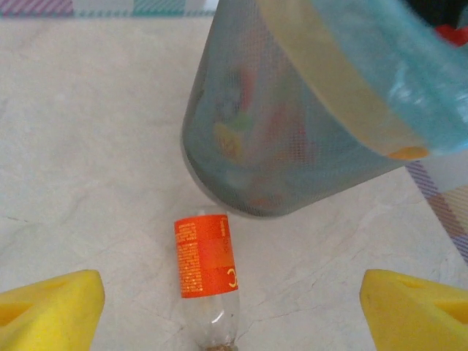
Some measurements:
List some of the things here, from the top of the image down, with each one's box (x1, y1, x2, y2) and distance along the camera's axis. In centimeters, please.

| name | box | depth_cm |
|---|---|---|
| checkered cloth | [407, 151, 468, 263] | 55.3 |
| clear plastic bottle | [175, 206, 240, 351] | 26.7 |

